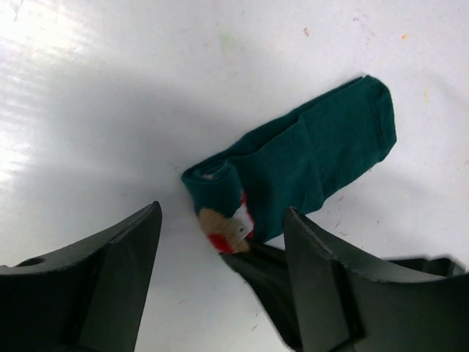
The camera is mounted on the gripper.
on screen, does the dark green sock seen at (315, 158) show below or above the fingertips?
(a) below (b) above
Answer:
b
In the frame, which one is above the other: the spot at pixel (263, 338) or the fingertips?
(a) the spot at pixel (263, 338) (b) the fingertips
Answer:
b
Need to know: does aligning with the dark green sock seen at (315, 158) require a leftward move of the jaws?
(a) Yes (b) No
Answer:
b
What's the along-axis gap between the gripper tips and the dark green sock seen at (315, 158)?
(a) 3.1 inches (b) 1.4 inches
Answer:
a
